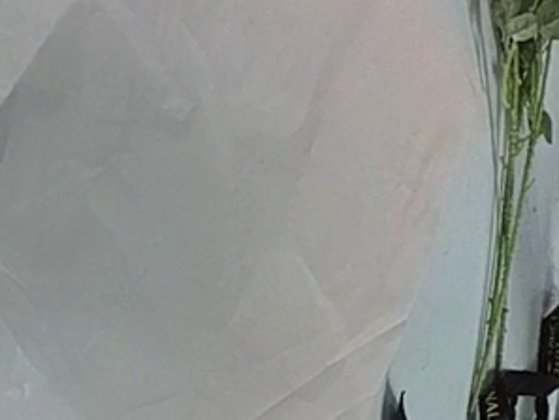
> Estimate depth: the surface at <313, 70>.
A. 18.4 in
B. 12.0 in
B. 12.0 in
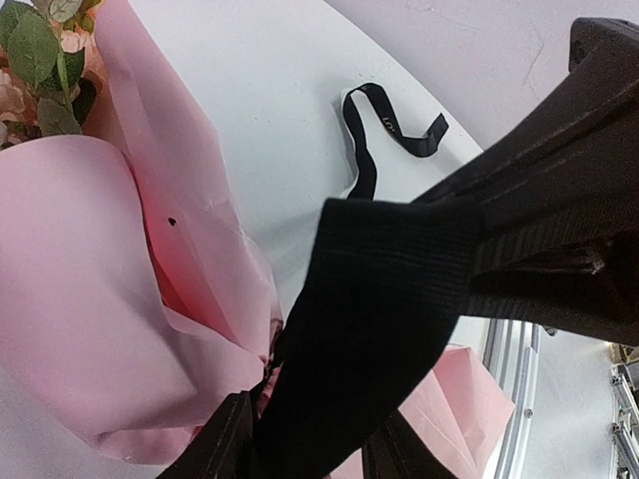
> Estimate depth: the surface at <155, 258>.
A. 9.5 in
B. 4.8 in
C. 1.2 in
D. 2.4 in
B. 4.8 in
